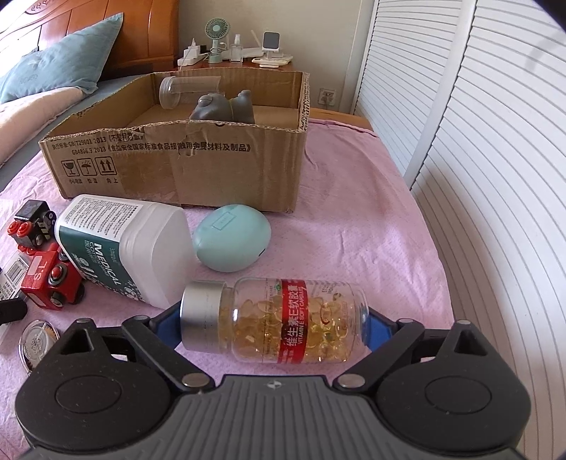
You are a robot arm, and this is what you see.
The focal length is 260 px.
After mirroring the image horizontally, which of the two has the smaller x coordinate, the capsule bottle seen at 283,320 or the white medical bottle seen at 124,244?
the capsule bottle

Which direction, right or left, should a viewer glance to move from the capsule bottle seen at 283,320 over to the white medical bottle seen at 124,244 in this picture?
left

